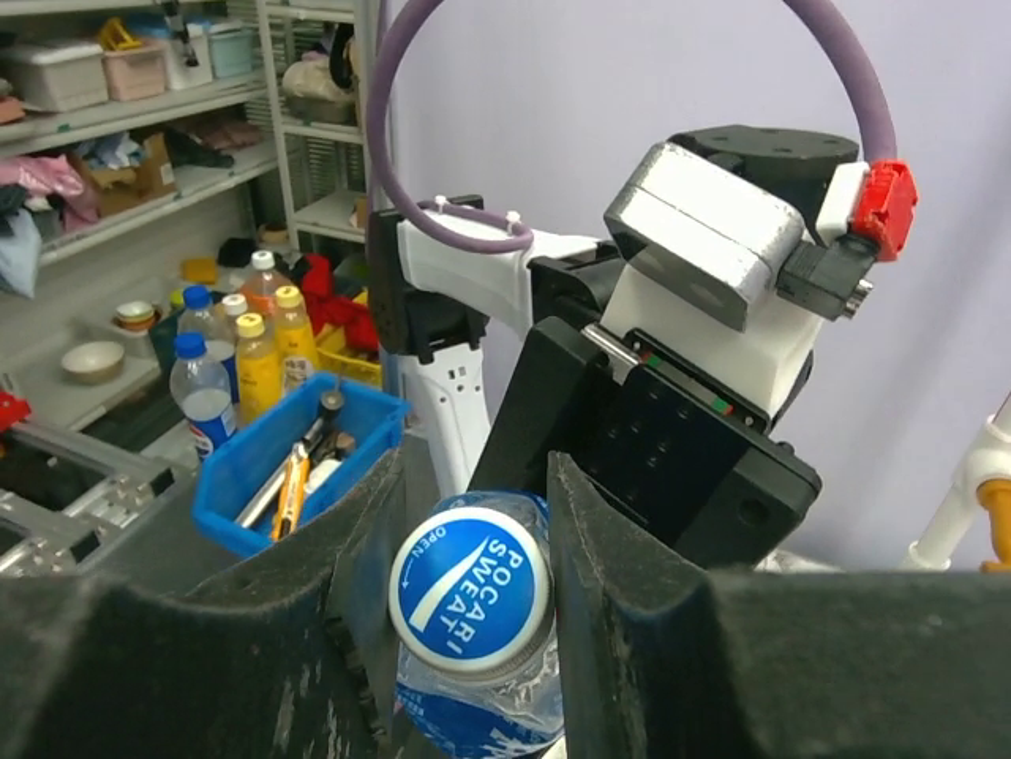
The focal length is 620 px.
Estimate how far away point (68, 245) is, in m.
1.808
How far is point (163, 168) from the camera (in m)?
2.082
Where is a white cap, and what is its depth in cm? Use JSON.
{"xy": [261, 260], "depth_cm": 92.7}
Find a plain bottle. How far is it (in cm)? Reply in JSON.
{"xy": [258, 359], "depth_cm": 76.5}
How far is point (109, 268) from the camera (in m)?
2.313
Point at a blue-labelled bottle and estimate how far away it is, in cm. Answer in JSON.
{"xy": [471, 604], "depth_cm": 10.7}
